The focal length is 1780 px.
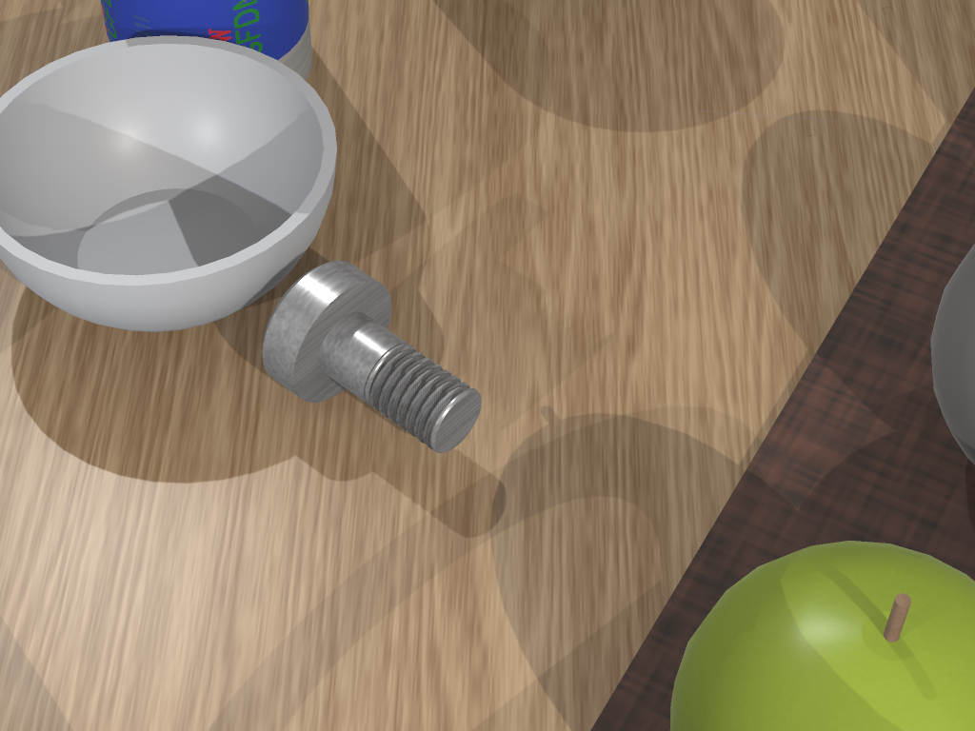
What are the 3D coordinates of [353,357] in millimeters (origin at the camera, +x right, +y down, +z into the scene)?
(-28, -2, 376)

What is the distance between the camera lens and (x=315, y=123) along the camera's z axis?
407mm

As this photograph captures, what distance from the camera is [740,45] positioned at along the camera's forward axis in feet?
1.57

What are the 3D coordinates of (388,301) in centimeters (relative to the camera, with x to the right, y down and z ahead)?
(-2.2, -1.4, 39.3)

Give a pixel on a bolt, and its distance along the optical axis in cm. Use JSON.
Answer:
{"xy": [363, 356], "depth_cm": 37.5}

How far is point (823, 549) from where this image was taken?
12.03 inches

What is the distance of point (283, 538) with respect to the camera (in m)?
0.37

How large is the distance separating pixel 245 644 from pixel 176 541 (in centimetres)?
3.0

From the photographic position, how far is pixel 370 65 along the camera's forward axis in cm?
47.2

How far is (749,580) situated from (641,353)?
10.9 centimetres

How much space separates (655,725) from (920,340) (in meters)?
0.12

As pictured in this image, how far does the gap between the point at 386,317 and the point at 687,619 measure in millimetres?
96

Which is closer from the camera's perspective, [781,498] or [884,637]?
[884,637]

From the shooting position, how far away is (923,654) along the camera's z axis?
28.3 centimetres

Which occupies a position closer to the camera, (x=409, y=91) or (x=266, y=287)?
(x=266, y=287)

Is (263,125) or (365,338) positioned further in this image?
(263,125)

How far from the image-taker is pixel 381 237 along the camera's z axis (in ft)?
1.41

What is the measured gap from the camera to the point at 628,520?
0.38 metres
